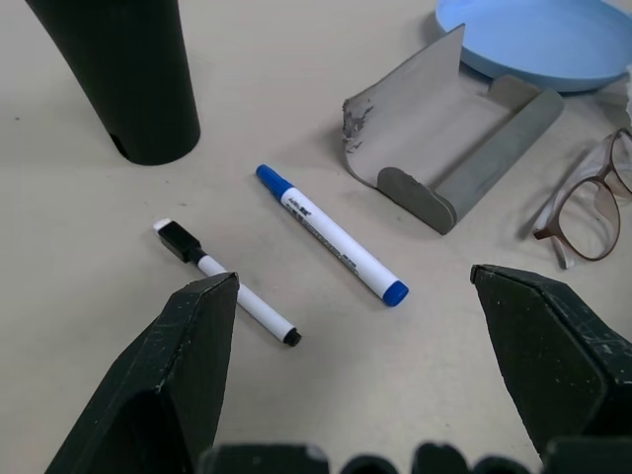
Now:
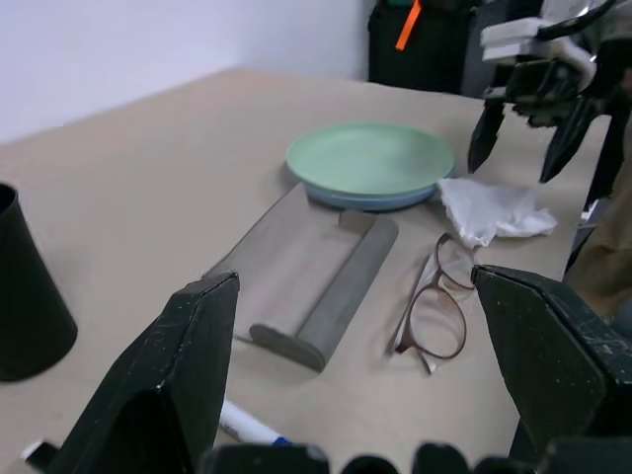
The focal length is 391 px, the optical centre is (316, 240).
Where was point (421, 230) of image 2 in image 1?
[583, 122]
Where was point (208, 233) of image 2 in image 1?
[338, 69]
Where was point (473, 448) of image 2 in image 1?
hidden
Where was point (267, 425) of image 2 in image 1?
[382, 267]
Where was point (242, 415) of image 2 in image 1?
[360, 251]
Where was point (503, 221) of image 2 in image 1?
out of view
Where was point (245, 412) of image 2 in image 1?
[365, 250]
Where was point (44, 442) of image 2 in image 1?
[173, 221]
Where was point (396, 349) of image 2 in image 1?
[534, 234]
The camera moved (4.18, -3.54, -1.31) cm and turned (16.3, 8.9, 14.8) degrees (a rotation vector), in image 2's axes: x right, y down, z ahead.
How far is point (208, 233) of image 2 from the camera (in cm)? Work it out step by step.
Same point in image 1: (338, 69)
Lens distortion: small
With the camera's turn undone = (338, 69) rotated by (-16.3, -8.9, -14.8) degrees = (250, 195)
Parallax in x = 250 - 208 = 42 px
Pixels from centre = 250 - 316 = -66 px
Depth = (focal length * move right - pixels from centre * move ahead) / parallax = (391 * 4.18 - (-66) * (-1.31)) / 42 = (1634.38 - 86.46) / 42 = 1547.92 / 42 = 36.9 cm
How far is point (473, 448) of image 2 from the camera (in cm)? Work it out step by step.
Same point in image 1: hidden, so can't triangulate
Depth by eye: about 20.2 cm
